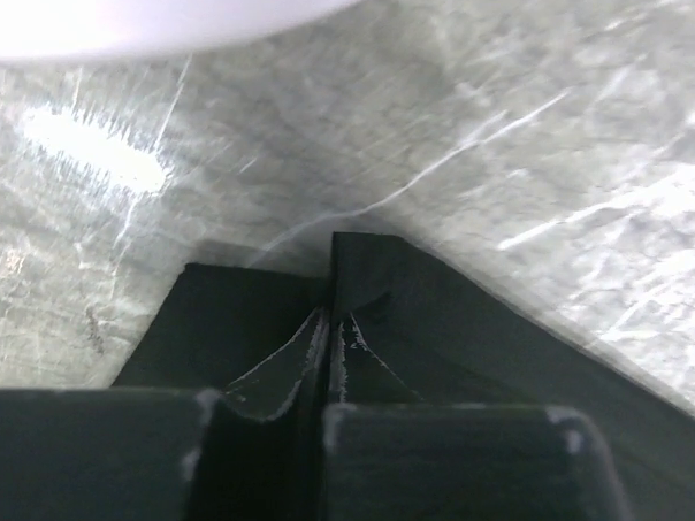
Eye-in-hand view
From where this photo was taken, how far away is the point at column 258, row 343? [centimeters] 16.0
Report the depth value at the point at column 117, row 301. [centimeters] 14.8
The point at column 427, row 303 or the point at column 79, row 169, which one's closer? point at column 79, row 169
